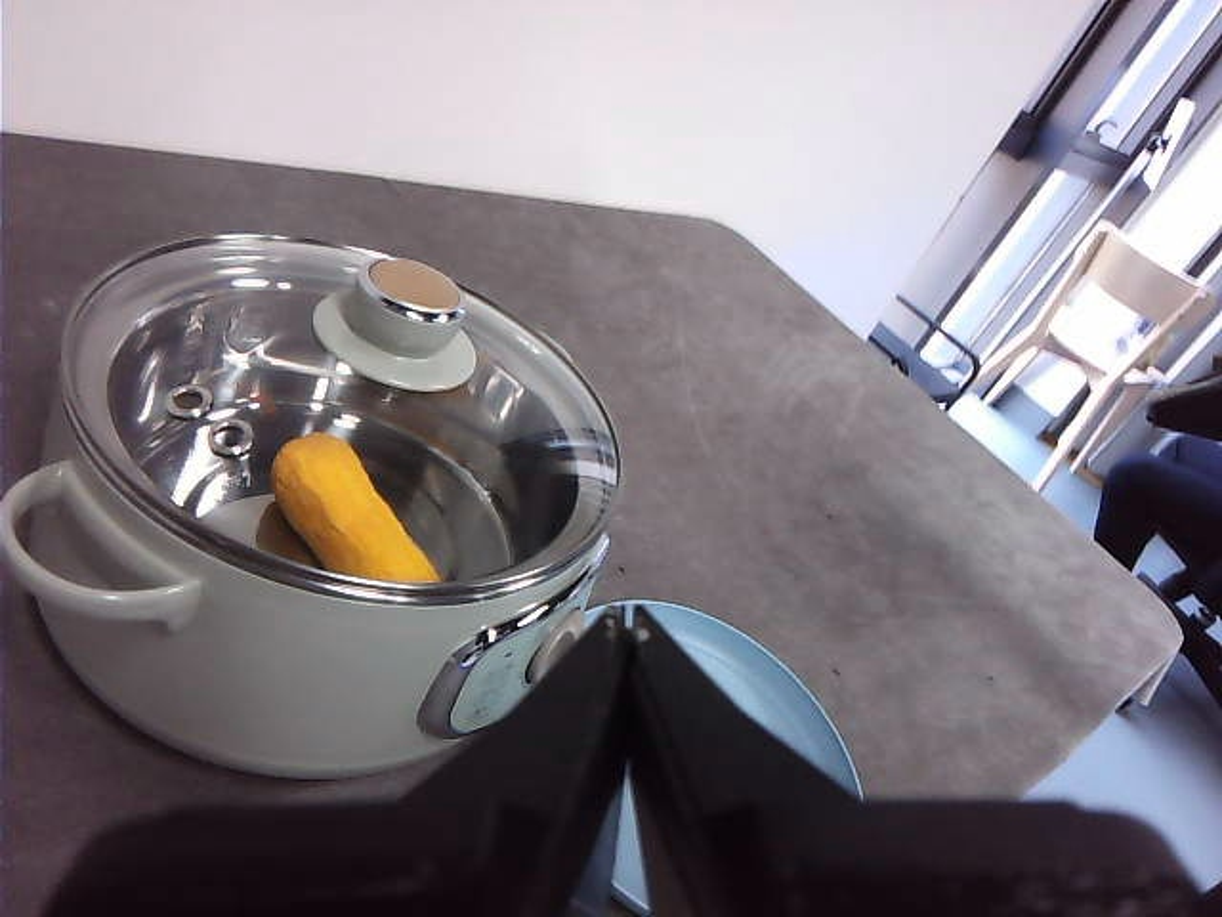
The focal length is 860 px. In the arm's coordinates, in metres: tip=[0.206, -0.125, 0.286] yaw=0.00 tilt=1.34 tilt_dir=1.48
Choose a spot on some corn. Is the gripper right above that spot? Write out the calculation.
Corn: at (348, 509)
Where the gripper would land: below the picture
Offset right in the picture ≈ -0.060 m
Offset up in the picture ≈ 0.215 m
Picture right, in the arm's axes = (cos(yaw), sin(yaw)) = (cos(0.00), sin(0.00)) = (1.000, 0.000)
Picture up, in the arm's axes = (-sin(yaw), cos(yaw)) = (0.000, 1.000)
Move = offset right · picture right + offset up · picture up = -0.060 · (1.000, 0.000) + 0.215 · (0.000, 1.000) = (-0.060, 0.215) m
Goal = tip + move = (0.206, -0.125) + (-0.060, 0.215) = (0.146, 0.090) m
Length of the move = √((-0.060)² + 0.215²) = 0.223 m
Lined up (within 0.02 m)? 0.223 ≥ 0.02, so no
